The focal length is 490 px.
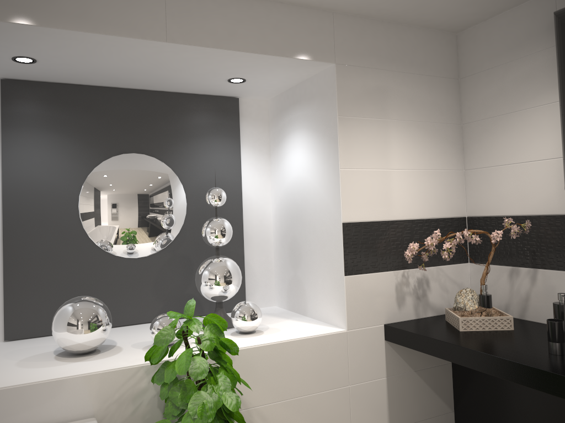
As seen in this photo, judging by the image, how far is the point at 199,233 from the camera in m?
3.05

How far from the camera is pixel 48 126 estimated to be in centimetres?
270

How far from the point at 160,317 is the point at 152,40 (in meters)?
1.28

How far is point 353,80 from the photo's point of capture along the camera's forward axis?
2631 mm

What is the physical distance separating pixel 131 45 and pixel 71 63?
0.42 metres

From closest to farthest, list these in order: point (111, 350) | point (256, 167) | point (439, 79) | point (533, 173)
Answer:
point (111, 350)
point (533, 173)
point (439, 79)
point (256, 167)

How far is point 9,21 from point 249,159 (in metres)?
1.65

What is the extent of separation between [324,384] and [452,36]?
2.16 meters

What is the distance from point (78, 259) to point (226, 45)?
4.72 ft

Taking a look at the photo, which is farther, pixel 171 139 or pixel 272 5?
pixel 171 139

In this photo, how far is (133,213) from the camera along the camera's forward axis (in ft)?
9.26

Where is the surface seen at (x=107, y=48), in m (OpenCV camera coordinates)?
(-0.80, -0.67, 2.24)

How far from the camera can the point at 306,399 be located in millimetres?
2398

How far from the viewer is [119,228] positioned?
110 inches

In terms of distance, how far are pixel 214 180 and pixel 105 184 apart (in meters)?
0.66

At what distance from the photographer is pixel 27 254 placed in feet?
8.59

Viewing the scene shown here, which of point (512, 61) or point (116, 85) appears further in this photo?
point (116, 85)

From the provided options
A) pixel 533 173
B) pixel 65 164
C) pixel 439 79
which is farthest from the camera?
pixel 439 79

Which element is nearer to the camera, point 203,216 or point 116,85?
point 116,85

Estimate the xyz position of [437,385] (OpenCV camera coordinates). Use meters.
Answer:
(0.88, 1.08, 2.77)

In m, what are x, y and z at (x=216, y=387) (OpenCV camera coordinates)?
(-0.25, 0.74, 1.87)

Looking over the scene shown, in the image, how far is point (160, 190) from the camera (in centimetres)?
291

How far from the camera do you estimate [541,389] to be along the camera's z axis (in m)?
1.81
